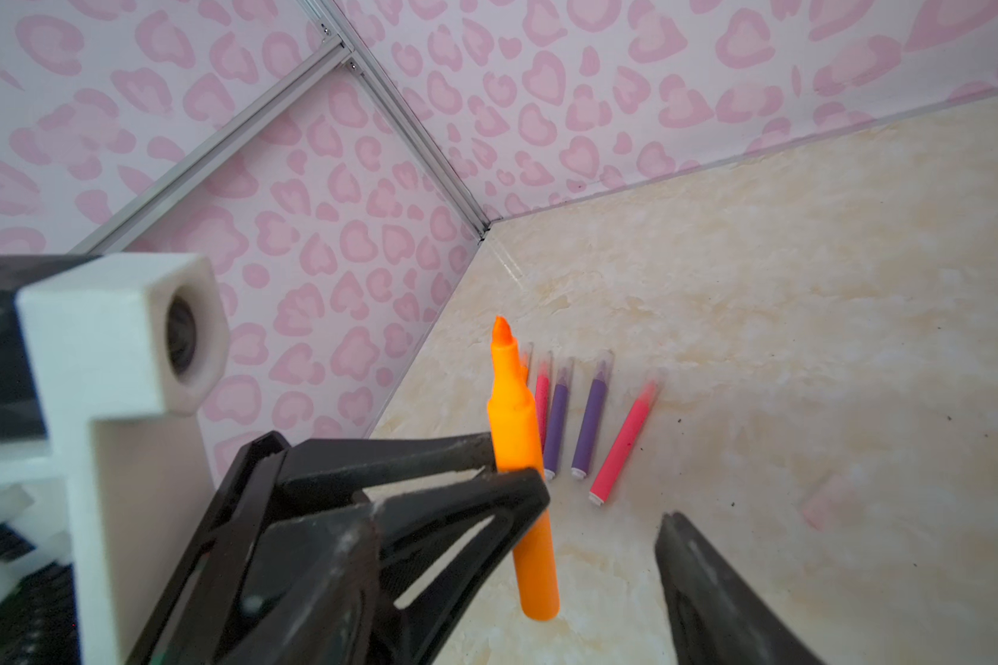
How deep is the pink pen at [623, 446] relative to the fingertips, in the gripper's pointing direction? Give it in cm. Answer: 21.5 centimeters.
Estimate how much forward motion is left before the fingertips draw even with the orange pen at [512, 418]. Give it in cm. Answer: 3.3 centimeters.
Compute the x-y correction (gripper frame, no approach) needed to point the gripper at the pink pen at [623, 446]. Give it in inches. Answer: Right 4.1 inches, down 7.3 inches.
